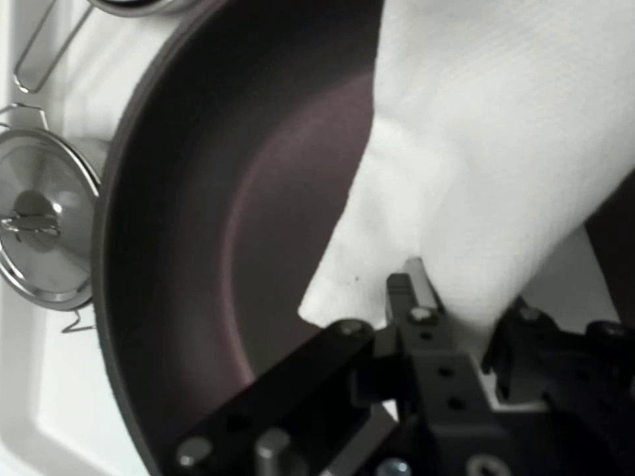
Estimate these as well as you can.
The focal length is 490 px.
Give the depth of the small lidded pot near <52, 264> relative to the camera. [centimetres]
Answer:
roughly 28.5 cm
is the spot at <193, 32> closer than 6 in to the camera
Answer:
no
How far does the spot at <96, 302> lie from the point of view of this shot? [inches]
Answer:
roughly 9.8 in
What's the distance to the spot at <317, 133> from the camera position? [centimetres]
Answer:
roughly 23.7 cm
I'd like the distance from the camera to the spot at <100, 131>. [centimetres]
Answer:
roughly 29.8 cm
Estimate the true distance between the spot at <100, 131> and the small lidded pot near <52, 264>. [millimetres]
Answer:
roughly 82 mm
